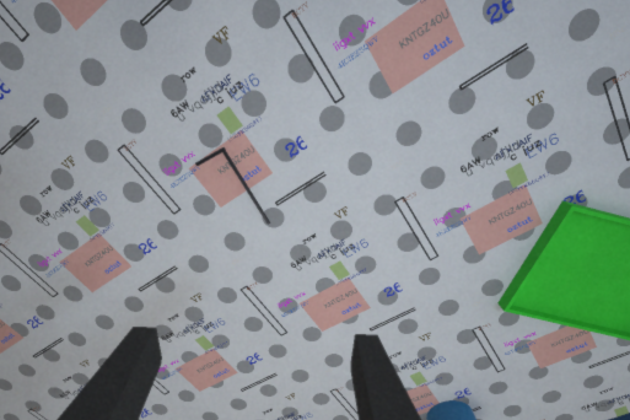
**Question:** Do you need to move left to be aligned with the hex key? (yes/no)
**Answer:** Yes.

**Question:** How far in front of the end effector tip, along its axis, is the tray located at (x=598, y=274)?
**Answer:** About 6.6 inches.

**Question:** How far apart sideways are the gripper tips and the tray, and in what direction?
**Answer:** Right: 10.5 inches.

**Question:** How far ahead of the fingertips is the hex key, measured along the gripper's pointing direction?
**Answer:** About 6.9 inches.

